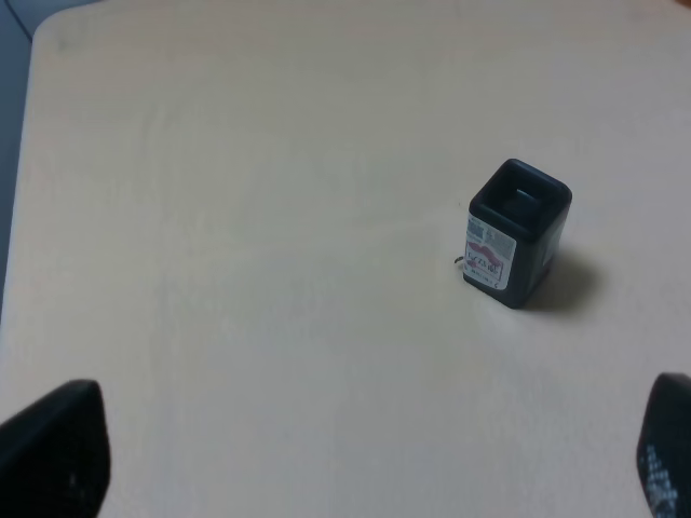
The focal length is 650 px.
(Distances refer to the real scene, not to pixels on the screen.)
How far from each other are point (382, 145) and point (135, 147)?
0.204m

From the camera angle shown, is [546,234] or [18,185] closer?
[546,234]

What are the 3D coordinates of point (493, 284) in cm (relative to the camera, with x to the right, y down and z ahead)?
(9.0, 1.7, 39.6)

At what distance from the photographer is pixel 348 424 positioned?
37.2cm

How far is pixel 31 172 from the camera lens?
53.9cm

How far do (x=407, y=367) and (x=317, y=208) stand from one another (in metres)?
0.145

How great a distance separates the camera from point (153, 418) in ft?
1.283

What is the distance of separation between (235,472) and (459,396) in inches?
5.17

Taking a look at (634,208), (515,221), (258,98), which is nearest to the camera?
(515,221)

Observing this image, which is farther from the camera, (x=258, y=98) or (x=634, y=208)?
(x=258, y=98)

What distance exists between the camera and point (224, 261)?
45.9 cm

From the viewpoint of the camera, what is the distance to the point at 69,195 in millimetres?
518

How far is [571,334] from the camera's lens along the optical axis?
15.33 inches

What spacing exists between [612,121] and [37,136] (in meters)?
0.467

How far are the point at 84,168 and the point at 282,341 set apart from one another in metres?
0.243

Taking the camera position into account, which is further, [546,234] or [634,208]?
[634,208]

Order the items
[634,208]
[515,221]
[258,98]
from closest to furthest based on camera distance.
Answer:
[515,221]
[634,208]
[258,98]

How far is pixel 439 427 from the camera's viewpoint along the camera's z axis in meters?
0.364

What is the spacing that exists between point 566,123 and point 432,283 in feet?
0.581

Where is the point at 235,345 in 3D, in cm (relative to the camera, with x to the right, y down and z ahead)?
(-6.9, 5.7, 41.5)

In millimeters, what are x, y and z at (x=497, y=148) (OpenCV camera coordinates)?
(114, -80, 492)

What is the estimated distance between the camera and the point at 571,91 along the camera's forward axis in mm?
521

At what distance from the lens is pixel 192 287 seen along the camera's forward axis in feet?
1.471
